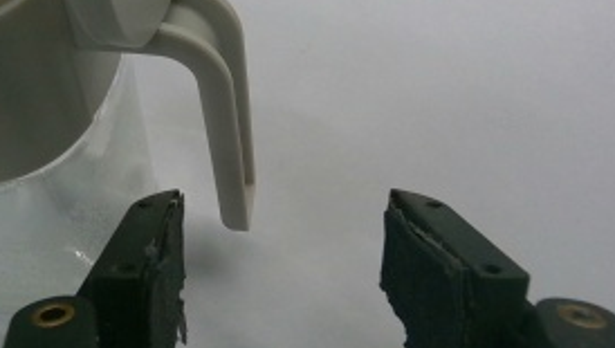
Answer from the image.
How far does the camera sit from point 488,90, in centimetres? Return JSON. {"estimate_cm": 24.5}
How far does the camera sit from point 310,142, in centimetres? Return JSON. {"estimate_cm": 21.0}
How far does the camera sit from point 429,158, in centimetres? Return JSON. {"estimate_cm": 21.1}
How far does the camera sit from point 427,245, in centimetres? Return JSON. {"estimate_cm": 8.6}
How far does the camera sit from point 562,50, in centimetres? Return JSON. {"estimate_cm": 27.2}
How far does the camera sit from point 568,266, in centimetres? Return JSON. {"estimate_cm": 18.3}
